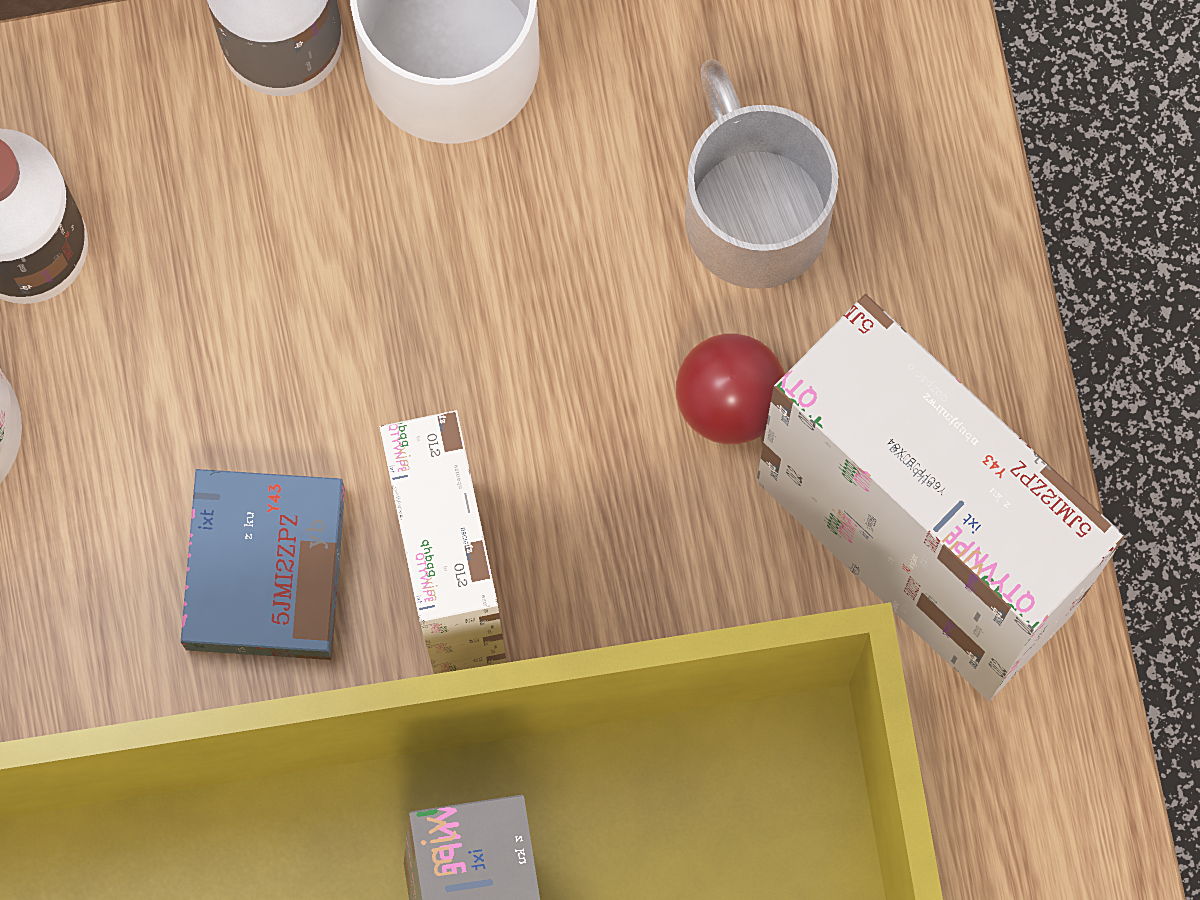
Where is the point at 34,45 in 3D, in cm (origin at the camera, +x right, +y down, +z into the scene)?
(-28.8, -20.6, 218.8)

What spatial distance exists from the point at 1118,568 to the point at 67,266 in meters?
0.939

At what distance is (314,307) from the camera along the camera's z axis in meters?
2.161

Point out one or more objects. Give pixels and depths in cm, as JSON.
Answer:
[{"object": "box", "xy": [444, 542], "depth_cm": 195.8}]

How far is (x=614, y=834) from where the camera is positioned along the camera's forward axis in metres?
2.106

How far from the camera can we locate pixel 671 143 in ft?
7.145

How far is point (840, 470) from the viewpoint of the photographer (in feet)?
6.409

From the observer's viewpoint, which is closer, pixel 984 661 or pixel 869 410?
pixel 869 410

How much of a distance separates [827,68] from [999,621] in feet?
1.215

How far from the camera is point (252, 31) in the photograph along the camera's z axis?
207.5cm

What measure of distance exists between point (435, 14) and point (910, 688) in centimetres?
41.8

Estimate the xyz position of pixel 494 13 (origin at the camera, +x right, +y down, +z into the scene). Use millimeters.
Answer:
(-54, -222, 2187)

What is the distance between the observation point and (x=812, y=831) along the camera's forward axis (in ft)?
6.911

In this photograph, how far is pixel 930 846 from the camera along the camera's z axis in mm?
1938

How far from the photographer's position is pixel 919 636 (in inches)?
83.79

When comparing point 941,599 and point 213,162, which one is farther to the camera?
point 213,162

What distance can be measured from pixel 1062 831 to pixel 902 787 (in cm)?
19.2
